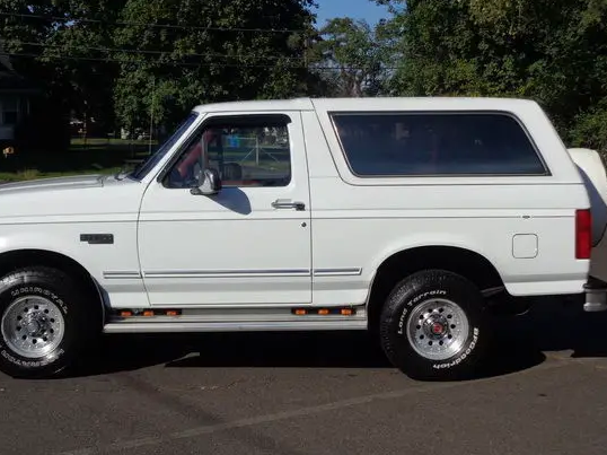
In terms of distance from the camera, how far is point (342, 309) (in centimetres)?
671

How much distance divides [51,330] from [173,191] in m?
1.37

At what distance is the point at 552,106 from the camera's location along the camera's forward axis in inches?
892

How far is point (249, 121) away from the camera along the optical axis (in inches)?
267

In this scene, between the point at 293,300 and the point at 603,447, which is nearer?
the point at 603,447

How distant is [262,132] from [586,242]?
2.51 m

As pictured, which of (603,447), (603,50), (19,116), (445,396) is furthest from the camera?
(19,116)

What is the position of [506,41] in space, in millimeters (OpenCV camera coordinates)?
(5102, -4692, 22993)

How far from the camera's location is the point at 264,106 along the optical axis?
6830mm

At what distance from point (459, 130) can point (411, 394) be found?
2.00m

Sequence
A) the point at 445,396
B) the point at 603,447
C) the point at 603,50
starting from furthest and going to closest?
the point at 603,50 → the point at 445,396 → the point at 603,447

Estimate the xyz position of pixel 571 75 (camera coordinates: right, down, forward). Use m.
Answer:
(6.44, -3.66, 21.96)

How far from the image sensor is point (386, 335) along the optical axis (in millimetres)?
6663

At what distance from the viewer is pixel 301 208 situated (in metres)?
6.54

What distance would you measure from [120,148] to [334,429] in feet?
169

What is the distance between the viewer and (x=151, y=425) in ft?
18.7

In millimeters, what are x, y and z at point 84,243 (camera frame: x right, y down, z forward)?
(-1578, 114, 6482)

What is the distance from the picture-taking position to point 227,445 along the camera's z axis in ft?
17.5

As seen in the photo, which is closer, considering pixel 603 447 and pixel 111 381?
pixel 603 447

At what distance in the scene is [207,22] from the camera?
39.7 metres

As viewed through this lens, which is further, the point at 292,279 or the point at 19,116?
the point at 19,116

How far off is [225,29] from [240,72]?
86.5 inches

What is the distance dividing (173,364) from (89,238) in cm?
136
